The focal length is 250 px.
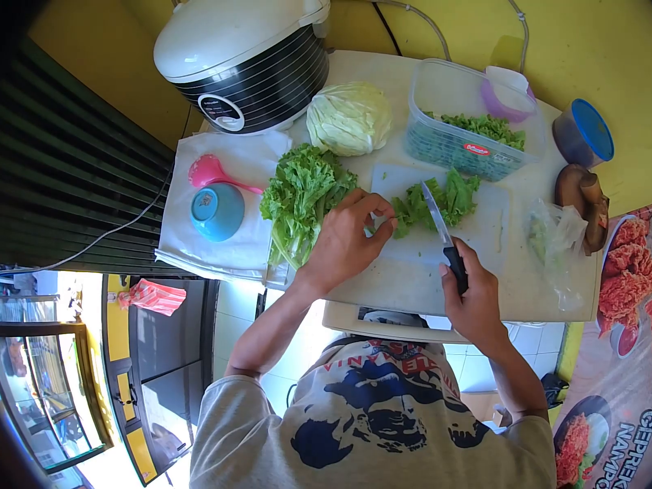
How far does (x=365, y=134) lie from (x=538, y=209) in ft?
1.03

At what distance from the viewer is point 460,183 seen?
0.34 metres

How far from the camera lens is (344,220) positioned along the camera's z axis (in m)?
0.28

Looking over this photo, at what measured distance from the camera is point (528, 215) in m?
0.33

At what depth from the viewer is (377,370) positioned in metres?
0.30

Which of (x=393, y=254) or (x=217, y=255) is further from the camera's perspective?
(x=217, y=255)

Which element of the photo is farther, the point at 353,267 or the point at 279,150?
the point at 279,150

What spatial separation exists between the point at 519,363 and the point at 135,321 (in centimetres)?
117.9

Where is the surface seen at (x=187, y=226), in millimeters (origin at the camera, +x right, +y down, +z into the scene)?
(-262, -32, 421)

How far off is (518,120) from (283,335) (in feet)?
1.64

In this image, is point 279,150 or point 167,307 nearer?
point 279,150

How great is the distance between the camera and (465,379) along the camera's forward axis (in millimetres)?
1178

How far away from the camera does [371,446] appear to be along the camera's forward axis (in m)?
0.16

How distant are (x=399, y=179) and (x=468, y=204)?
4.51 inches

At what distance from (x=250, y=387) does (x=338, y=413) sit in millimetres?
141

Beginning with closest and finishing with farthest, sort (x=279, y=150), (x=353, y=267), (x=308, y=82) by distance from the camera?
1. (x=353, y=267)
2. (x=308, y=82)
3. (x=279, y=150)

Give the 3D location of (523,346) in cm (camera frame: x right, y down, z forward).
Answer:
(129.2, 69.7, 118.2)

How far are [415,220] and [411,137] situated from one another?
0.14 metres

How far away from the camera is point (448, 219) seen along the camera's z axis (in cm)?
33.6

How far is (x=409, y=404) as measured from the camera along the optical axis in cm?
21.8

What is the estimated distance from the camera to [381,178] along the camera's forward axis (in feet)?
1.22

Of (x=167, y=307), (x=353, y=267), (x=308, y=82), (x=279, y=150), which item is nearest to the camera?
(x=353, y=267)

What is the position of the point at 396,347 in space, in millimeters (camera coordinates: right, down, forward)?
(113, 169, 374)
